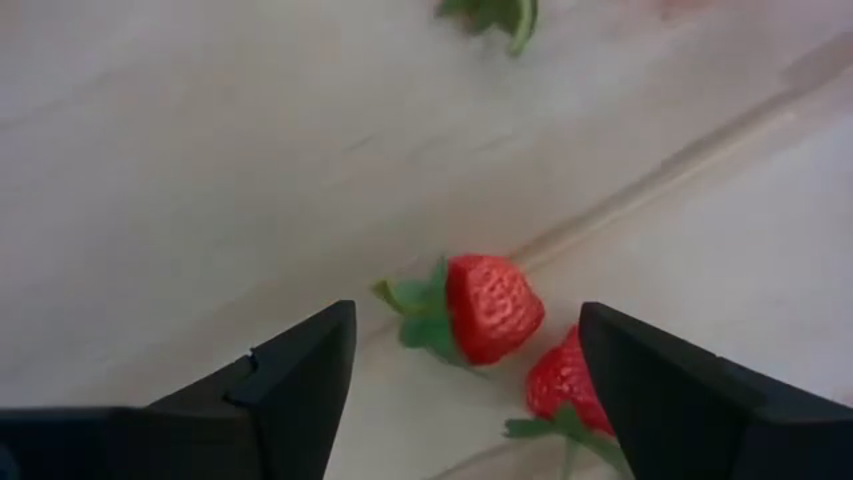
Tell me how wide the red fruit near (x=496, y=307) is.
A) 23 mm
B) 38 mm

A) 23 mm

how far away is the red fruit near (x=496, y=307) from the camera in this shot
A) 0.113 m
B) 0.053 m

A) 0.113 m

